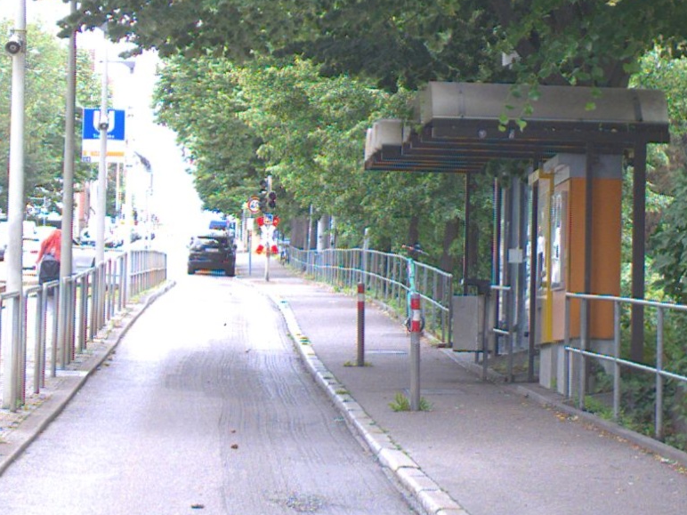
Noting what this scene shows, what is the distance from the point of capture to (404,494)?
1776 centimetres

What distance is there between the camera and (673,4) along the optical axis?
2219 centimetres

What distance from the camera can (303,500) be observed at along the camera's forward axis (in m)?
17.2

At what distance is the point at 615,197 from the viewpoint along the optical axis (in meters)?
25.9

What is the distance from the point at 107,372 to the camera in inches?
1230

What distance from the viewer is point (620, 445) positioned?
2133 cm

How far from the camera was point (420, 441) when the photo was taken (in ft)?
71.5

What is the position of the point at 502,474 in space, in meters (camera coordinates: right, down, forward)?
(0.96, 1.30, 18.52)

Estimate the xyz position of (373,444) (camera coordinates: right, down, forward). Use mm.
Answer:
(219, 1365, 22471)

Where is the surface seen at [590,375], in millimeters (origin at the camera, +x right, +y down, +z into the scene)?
(2081, 990, 25772)

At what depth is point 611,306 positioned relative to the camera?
25.6m

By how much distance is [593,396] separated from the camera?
25778mm
